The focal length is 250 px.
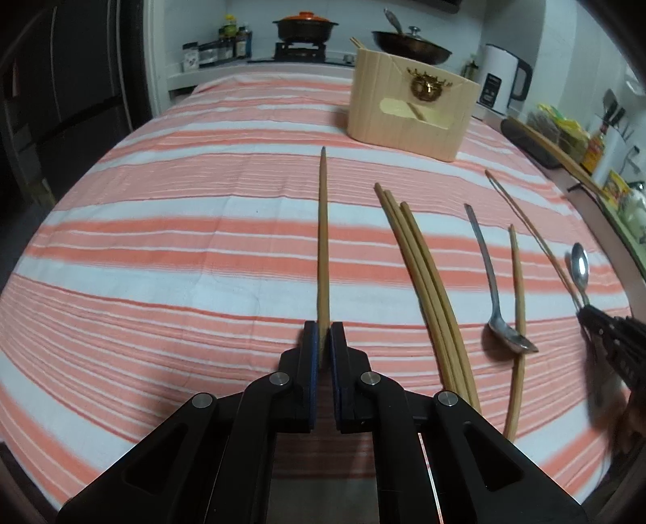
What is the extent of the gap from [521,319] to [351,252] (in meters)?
0.140

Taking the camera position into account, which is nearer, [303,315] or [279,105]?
[303,315]

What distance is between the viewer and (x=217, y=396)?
0.100 metres

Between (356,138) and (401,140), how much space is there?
0.058 meters

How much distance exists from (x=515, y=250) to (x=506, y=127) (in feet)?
1.865

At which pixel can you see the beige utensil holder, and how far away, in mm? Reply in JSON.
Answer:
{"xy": [408, 113], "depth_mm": 250}

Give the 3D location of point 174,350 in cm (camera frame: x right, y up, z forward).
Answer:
(-7.8, -4.5, 11.1)

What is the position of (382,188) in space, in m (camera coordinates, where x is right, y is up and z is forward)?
(0.058, 0.074, 0.222)

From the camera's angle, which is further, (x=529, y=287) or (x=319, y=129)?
(x=319, y=129)

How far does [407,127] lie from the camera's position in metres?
0.265

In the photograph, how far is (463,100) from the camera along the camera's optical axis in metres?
0.221

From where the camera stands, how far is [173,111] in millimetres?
386

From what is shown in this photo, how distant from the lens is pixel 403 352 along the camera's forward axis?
0.407ft

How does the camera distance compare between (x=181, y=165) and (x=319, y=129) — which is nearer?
(x=181, y=165)

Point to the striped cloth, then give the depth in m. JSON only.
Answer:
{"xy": [162, 242], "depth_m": 0.158}

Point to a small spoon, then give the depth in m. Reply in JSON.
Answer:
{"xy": [497, 310], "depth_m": 0.142}

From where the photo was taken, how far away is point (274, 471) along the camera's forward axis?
0.081m

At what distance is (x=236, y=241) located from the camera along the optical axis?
0.537 ft

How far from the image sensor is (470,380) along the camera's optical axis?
0.109m

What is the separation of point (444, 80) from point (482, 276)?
0.763 feet
